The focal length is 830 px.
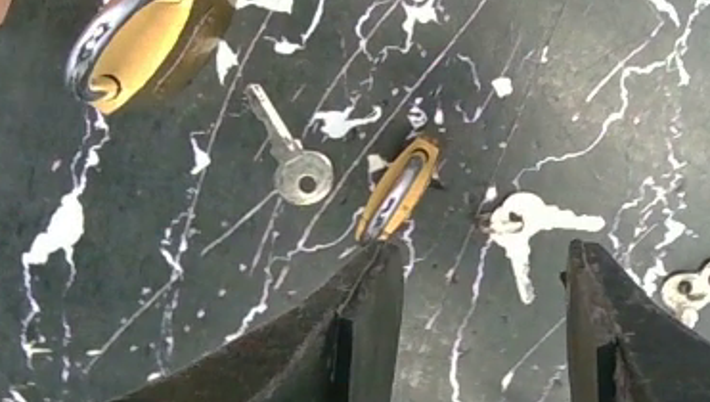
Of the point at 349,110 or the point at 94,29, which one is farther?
the point at 349,110

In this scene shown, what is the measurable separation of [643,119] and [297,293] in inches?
5.15

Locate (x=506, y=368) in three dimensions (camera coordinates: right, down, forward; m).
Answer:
(0.053, 0.058, 0.286)

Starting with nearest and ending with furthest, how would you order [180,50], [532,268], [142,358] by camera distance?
1. [180,50]
2. [532,268]
3. [142,358]

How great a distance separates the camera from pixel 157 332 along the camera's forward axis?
0.991 feet

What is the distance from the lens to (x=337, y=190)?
0.933ft

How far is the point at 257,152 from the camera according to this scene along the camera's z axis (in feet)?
0.94

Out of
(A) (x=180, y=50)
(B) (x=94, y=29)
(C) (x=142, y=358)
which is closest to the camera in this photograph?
(B) (x=94, y=29)

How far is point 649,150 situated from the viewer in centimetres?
26.6

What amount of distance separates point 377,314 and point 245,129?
0.525 ft

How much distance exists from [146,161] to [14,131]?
0.143ft

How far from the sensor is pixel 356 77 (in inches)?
10.90

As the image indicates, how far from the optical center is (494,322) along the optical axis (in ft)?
0.93

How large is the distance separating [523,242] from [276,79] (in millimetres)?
98

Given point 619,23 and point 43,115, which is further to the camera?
point 43,115

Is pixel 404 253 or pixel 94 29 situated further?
pixel 404 253

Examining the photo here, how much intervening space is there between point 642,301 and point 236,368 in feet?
0.17

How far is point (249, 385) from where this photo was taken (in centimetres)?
9.1

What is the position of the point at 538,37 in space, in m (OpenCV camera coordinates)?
(0.060, -0.054, 0.265)

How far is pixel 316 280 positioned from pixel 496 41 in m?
0.10

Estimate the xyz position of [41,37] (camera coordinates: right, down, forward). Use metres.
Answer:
(-0.099, -0.053, 0.290)

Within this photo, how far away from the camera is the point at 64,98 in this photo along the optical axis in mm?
293

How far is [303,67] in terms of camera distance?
0.915ft
